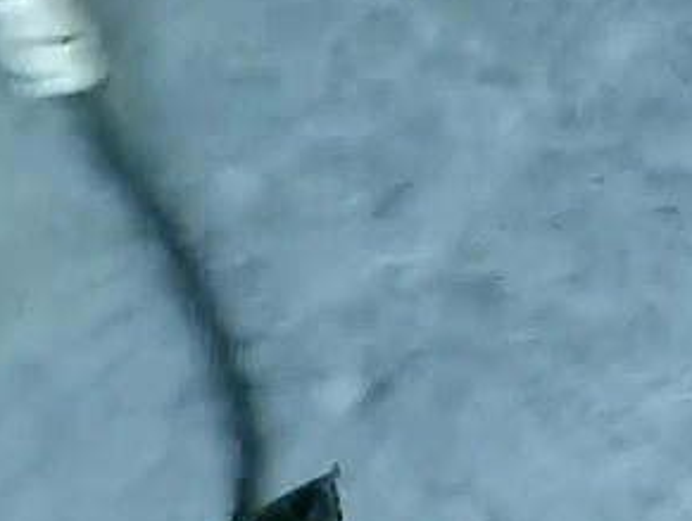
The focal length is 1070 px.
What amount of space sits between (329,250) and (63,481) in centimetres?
6.3

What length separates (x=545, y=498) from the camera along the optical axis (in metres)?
0.180

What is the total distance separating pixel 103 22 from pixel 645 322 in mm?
94

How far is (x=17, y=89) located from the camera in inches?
6.62

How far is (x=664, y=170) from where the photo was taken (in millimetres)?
161

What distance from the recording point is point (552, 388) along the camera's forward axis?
0.174 m

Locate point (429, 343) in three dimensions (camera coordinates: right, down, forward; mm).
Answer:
(14, 13, 173)

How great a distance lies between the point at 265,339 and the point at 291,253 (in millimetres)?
15

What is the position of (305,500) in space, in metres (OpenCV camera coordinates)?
(-0.005, 0.028, 0.126)

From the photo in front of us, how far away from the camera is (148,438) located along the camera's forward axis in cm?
18.3

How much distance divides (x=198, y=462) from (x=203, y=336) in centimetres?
2.3

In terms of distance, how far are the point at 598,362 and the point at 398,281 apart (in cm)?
3.5

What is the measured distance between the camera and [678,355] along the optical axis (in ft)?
0.557

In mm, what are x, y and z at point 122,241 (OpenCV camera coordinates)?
(-35, -3, 173)

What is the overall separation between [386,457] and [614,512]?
1.59 inches

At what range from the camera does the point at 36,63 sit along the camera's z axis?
6.54 inches

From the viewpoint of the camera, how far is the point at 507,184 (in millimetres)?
165

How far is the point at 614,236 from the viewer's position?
0.542 ft
